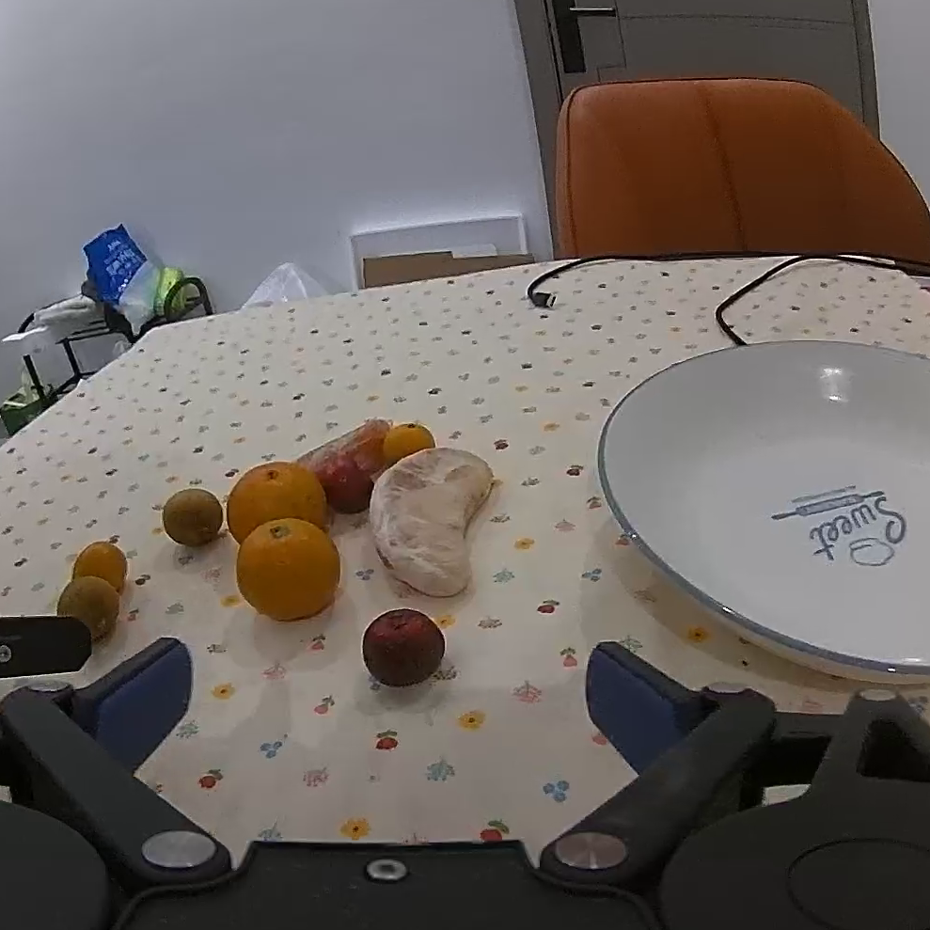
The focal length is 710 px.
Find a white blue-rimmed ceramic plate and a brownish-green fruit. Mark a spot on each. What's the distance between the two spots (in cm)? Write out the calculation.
White blue-rimmed ceramic plate: at (871, 510), depth ≈ 22.9 cm
Brownish-green fruit: at (191, 514), depth ≈ 30.5 cm
Gap in the image plane ≈ 27.7 cm
Depth gap = 30.5 - 22.9 = 7.6 cm
Straight-line distance = sqrt(gap in the image plane^2 + depth gap^2) = sqrt(27.7^2 + 7.6^2) = 28.7 cm
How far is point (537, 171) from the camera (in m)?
1.584
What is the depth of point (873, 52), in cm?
114.4
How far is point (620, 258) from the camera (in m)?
0.545
